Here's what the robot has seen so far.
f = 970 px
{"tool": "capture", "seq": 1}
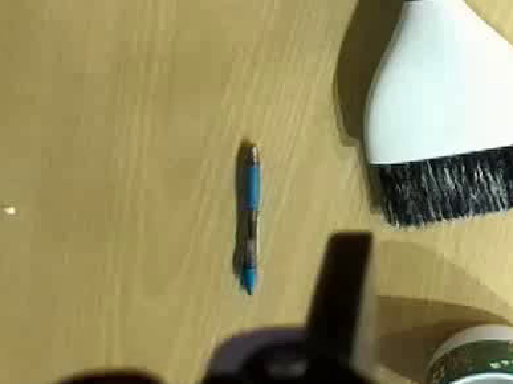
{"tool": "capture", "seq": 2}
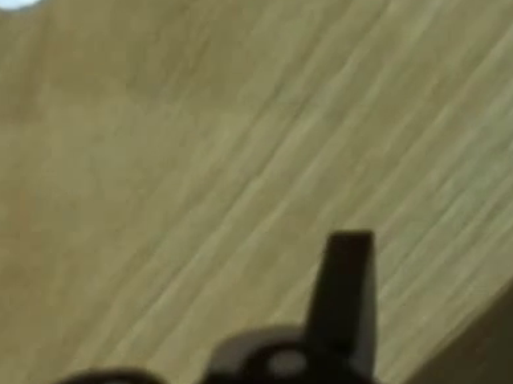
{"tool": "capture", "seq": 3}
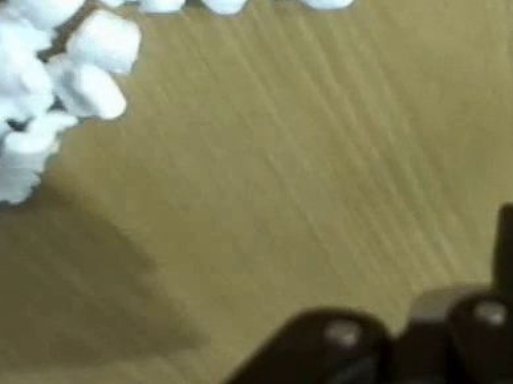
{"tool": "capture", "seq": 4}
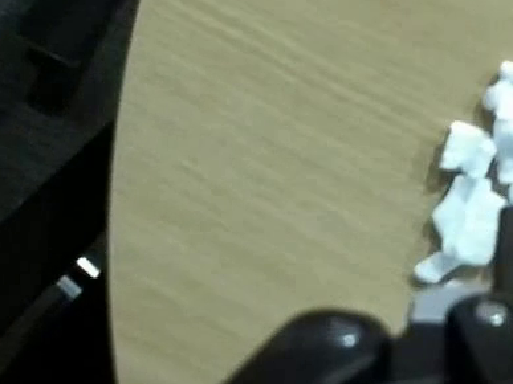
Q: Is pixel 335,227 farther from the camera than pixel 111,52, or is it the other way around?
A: Pixel 111,52.
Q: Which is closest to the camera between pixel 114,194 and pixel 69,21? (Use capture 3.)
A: Pixel 69,21.
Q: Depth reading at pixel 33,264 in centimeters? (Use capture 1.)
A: ~88.1 cm.
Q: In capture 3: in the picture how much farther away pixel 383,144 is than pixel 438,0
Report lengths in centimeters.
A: ~5.4 cm.
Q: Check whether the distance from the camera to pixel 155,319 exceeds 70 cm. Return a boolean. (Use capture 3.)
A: False
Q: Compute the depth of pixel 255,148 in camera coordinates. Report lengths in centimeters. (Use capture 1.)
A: ~78.6 cm.
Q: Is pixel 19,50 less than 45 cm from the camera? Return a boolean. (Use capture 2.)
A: True
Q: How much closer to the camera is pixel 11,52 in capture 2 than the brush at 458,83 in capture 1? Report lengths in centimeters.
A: 48.4 cm.
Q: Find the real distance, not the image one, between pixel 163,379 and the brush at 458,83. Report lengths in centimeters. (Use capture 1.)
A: ~39.3 cm.
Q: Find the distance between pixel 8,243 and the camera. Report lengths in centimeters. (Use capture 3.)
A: ~44.6 cm.
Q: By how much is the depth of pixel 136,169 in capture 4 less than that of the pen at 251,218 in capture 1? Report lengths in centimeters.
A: 38.2 cm.
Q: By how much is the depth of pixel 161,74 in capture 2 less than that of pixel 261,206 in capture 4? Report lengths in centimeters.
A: 20.0 cm.
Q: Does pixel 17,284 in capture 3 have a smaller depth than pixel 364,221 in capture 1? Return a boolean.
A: True
